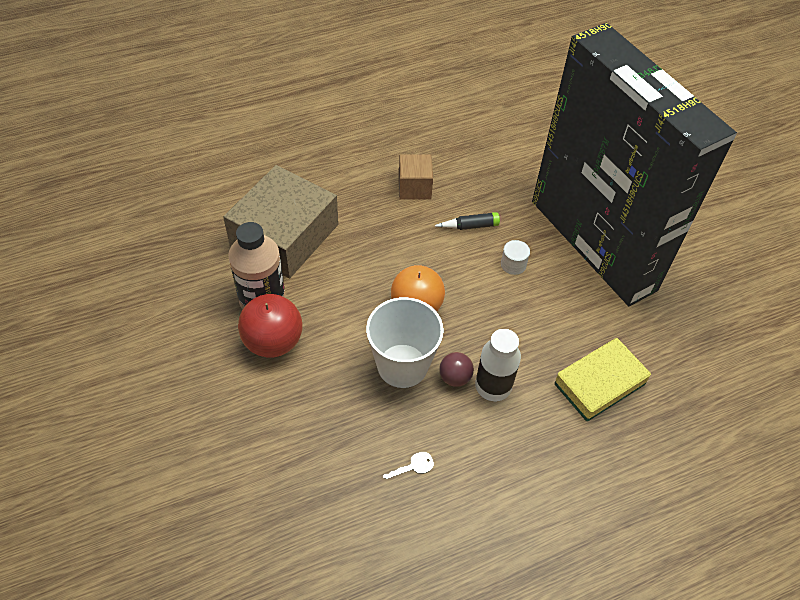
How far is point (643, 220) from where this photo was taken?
2.990 ft

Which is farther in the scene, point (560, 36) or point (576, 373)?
point (560, 36)

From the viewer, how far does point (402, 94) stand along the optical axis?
48.33 inches

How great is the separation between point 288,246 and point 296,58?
434mm

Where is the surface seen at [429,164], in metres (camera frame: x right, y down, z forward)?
(0.040, -0.183, 1.082)

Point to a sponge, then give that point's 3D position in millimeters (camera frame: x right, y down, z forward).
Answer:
[602,379], at (232, 91, 919)

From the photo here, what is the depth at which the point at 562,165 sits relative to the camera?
39.60 inches

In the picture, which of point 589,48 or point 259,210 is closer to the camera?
point 589,48

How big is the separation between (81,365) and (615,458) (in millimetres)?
621

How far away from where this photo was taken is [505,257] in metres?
1.017

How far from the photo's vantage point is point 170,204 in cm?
108.6

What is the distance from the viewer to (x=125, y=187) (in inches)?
43.37

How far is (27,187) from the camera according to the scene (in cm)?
109.6

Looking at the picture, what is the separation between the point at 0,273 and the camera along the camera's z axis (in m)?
1.012

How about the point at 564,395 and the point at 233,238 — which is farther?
the point at 233,238

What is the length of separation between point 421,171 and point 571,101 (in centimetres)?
22.8

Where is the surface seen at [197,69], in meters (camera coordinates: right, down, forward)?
(-0.314, -0.358, 1.247)

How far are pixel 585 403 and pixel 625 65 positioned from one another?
37.0 cm
